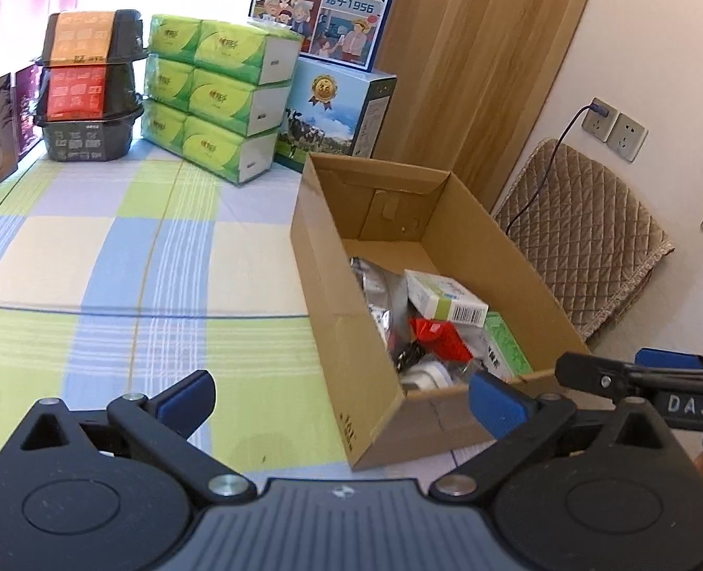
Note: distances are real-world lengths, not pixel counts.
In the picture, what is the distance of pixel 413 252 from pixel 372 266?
16.2cm

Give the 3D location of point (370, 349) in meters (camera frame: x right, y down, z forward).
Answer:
(0.013, 0.045, 0.269)

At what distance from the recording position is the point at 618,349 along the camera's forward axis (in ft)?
2.254

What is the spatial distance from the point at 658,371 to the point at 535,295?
0.844ft

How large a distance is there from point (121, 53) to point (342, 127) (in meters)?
0.378

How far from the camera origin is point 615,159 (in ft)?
2.202

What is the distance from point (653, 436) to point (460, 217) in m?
0.464

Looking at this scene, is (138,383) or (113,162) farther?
(113,162)

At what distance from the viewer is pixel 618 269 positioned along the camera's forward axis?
2.049 ft

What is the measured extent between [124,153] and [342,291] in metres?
0.513

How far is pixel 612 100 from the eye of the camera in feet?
2.138

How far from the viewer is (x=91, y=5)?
88.7 cm

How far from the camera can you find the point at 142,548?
41 mm

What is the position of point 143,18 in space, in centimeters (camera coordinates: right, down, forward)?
(-32.7, -42.3, 44.0)

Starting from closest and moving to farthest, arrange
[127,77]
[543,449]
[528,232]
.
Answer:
[543,449]
[127,77]
[528,232]

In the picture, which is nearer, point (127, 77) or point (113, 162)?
point (127, 77)

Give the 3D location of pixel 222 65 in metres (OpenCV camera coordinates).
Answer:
(-0.185, -0.317, 0.475)

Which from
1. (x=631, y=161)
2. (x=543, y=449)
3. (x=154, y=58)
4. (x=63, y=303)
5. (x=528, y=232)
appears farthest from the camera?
(x=528, y=232)

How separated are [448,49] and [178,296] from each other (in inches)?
27.27

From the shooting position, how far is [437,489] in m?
0.060

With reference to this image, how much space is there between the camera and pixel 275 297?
44.0cm

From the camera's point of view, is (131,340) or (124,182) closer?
(131,340)

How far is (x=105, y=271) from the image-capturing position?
0.387 m
